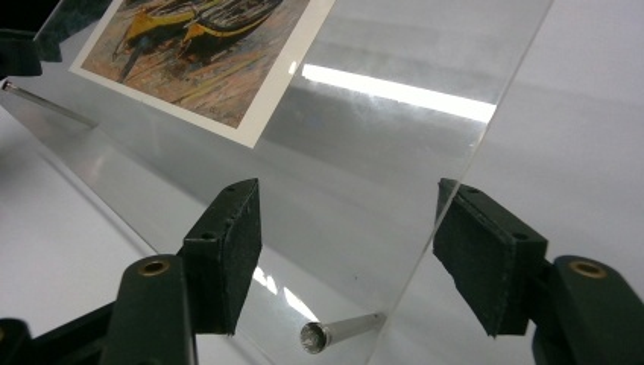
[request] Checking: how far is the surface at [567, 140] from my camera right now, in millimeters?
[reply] Roughly 179 mm.
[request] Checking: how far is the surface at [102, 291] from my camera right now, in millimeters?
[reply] Roughly 188 mm.
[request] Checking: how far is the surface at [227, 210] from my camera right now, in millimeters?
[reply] Roughly 82 mm.
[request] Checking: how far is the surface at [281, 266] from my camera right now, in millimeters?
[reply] Roughly 173 mm.
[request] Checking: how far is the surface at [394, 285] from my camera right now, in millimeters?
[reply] Roughly 154 mm.
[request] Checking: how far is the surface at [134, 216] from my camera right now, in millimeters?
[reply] Roughly 218 mm.
